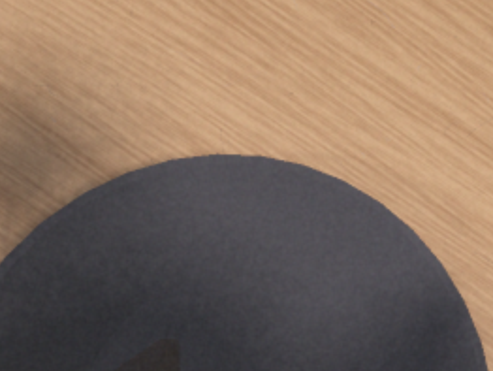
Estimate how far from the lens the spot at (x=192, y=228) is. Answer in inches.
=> 9.3 inches
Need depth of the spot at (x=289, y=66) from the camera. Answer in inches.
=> 10.5 inches
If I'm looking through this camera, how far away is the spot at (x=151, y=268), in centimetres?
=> 23.7 centimetres
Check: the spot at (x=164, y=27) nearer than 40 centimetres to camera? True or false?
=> True
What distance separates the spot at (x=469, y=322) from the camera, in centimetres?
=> 22.3 centimetres
